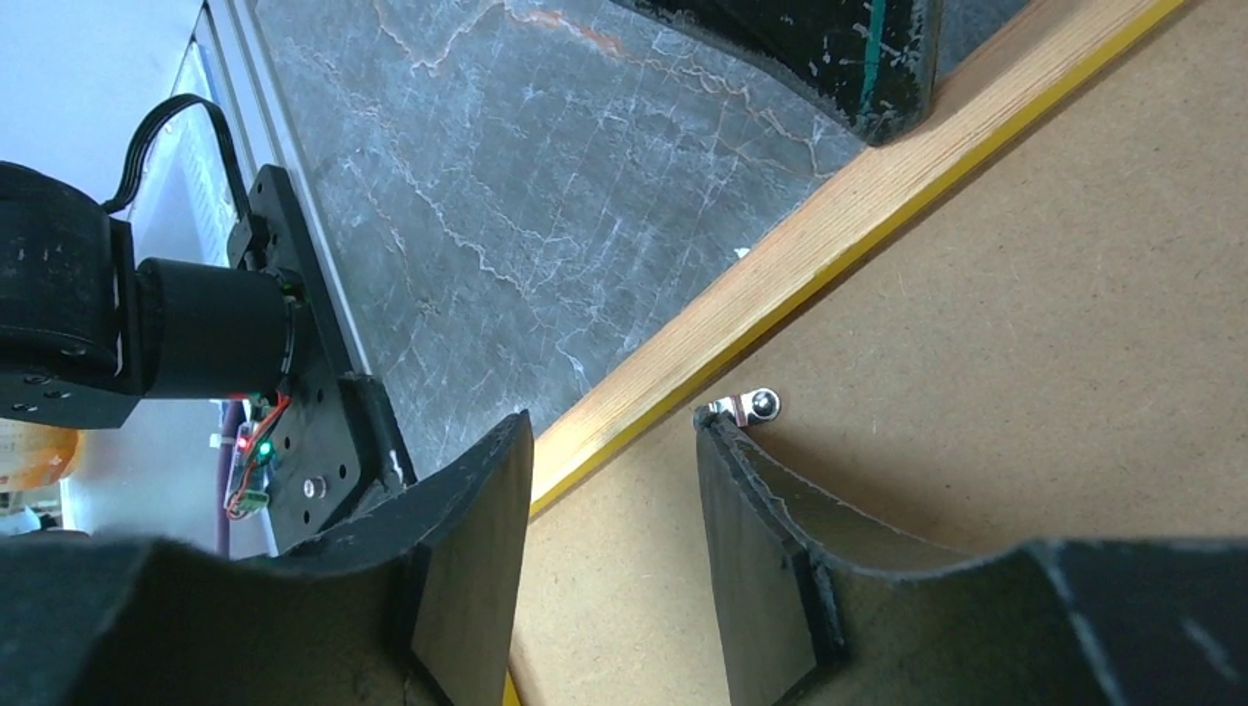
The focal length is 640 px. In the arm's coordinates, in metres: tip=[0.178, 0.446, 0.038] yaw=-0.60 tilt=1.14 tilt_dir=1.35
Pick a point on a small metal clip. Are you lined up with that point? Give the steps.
Small metal clip: at (751, 408)
Where the gripper would land if it went straight down: (649, 426)
Gap right in the picture: about 0.027 m
Gap up in the picture: about 0.004 m
Picture right, in the arm's axes = (cos(yaw), sin(yaw)) = (cos(-0.60), sin(-0.60)) = (0.825, -0.565)
Picture up, in the arm's axes = (-sin(yaw), cos(yaw)) = (0.565, 0.825)
Move = gap right * picture right + gap up * picture up = 0.027 * (0.825, -0.565) + 0.004 * (0.565, 0.825) = (0.025, -0.012) m
New position = tip + move = (0.178, 0.446) + (0.025, -0.012) = (0.203, 0.434) m
Length of the move = sqrt(0.025^2 + (-0.012)^2) = 0.028 m
Lined up (within 0.02 m)? 0.028 >= 0.02, so no
